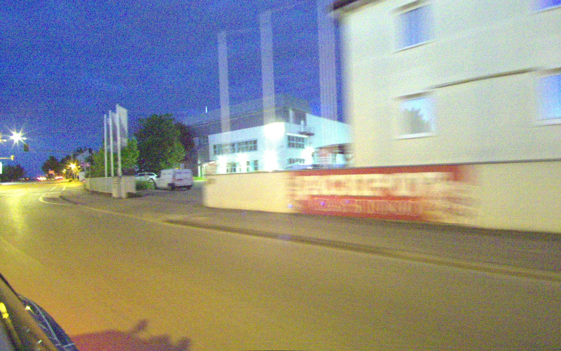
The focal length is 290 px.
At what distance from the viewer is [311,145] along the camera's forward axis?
170 feet

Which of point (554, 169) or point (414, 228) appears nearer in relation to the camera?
point (554, 169)

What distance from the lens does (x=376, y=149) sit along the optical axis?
10560 millimetres

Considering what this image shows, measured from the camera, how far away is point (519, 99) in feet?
26.3

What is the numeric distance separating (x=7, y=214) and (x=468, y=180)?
20.5 meters

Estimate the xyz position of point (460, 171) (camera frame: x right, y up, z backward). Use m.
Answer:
(4.37, 0.07, -6.91)

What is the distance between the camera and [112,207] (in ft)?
55.5

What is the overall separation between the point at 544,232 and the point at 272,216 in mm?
7156

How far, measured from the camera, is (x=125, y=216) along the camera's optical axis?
521 inches

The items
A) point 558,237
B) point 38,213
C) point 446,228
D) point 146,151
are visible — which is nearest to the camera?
point 558,237

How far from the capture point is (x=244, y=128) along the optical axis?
50680 mm

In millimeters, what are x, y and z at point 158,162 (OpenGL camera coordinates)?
(-19157, 1945, -47551)

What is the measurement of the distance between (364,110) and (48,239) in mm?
10763

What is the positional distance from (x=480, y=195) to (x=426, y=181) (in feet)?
3.75

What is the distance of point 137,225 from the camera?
10.7 m

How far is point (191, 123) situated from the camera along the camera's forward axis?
198ft

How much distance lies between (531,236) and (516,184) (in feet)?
3.54

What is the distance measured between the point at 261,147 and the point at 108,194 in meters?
28.0

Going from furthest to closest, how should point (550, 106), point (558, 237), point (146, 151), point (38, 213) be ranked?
point (146, 151)
point (38, 213)
point (550, 106)
point (558, 237)

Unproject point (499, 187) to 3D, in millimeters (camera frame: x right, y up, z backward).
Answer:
(4959, -285, -6465)

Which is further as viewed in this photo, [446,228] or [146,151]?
[146,151]

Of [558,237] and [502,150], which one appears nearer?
[558,237]

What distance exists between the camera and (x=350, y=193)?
340 inches
